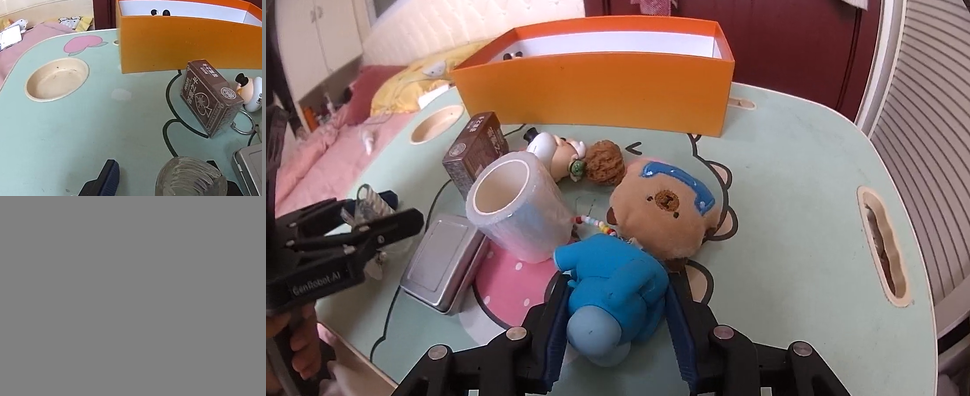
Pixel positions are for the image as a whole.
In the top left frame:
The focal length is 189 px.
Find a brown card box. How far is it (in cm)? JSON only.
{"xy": [209, 99], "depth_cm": 13.8}
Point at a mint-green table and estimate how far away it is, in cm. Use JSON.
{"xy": [69, 141], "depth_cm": 13.8}
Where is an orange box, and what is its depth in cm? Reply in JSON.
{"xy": [203, 47], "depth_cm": 19.0}
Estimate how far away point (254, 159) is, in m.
0.12
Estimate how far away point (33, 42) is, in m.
0.48
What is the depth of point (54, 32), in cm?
50.5
